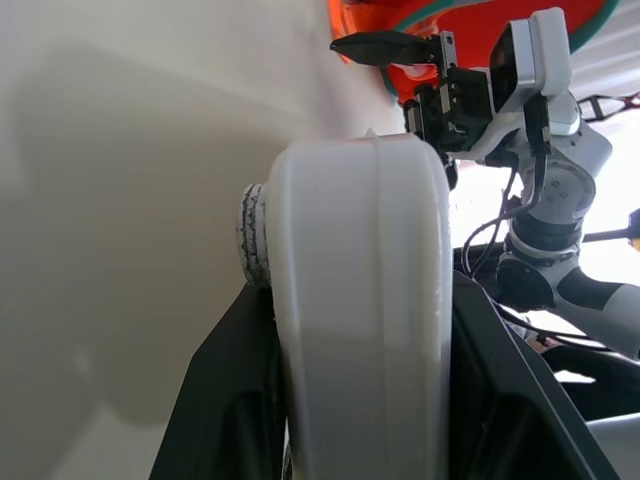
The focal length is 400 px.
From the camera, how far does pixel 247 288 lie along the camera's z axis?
0.077 metres

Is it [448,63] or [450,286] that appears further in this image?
[448,63]

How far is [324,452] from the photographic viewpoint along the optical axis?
6.6cm

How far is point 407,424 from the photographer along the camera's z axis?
63mm

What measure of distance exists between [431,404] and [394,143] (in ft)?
0.139

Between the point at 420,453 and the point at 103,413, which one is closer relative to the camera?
the point at 420,453

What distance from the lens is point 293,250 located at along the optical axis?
0.062m

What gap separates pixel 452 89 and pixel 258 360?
0.261 metres

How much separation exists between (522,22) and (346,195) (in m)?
0.226

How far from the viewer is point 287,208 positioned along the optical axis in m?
0.063

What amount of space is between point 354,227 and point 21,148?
98 millimetres

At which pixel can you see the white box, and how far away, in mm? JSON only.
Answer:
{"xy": [360, 301], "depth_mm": 61}

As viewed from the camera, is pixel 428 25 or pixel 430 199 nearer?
pixel 430 199

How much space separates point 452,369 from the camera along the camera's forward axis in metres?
0.064

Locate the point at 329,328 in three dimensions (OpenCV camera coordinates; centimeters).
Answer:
(0.1, 1.3, 6.1)

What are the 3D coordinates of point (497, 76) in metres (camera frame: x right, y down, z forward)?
(0.113, -0.106, 0.250)

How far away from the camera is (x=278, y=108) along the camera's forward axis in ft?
0.749

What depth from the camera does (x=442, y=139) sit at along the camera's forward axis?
0.289m
